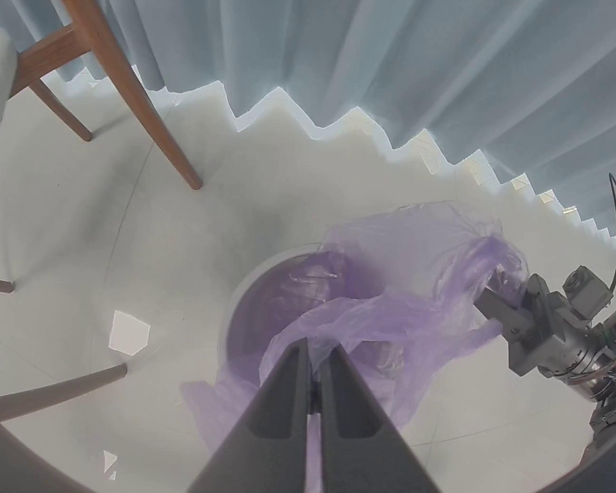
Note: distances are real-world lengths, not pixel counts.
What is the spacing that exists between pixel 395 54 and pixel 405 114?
13.5cm

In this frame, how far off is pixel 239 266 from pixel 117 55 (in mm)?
405

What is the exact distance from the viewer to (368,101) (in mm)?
532

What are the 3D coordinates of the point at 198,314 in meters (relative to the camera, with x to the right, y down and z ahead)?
(-0.215, 0.138, 0.463)

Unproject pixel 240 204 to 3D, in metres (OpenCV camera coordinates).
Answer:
(-0.143, -0.087, 0.511)

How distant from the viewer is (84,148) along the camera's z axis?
45.4 centimetres

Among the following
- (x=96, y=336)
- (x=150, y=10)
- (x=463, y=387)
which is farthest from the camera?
(x=463, y=387)

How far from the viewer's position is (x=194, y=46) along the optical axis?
14.98 inches

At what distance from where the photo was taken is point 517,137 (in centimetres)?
47.9

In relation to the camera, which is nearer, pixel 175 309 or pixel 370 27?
pixel 370 27

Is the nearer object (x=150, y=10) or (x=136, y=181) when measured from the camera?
(x=150, y=10)

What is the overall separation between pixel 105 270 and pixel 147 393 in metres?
0.27

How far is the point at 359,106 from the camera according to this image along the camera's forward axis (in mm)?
566

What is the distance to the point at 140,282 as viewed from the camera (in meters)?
0.45

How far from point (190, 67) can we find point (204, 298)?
49.9 cm

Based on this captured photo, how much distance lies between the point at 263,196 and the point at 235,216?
0.244 feet

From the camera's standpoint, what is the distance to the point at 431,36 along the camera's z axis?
0.30 m

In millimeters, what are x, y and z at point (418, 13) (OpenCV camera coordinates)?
(190, -388, 284)

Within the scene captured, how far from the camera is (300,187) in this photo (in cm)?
54.0

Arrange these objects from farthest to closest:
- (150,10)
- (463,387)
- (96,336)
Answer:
(463,387) > (96,336) > (150,10)

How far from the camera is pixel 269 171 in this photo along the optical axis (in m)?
0.53

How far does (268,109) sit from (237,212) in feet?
0.92

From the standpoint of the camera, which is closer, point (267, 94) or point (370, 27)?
point (370, 27)
